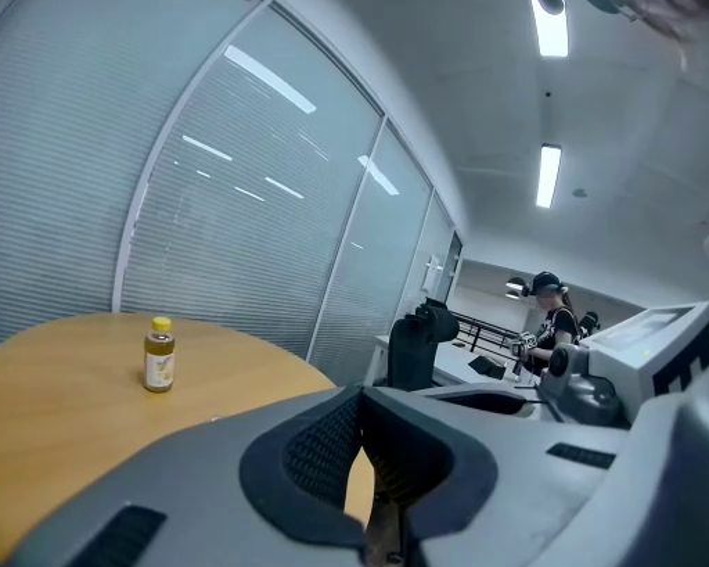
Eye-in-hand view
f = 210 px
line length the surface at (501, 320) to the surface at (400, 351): 4.10 metres.
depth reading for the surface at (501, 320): 3.72 metres.
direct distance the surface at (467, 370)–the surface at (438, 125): 2.52 metres.
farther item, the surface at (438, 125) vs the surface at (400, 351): The surface at (438, 125).
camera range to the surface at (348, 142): 1.19 metres.
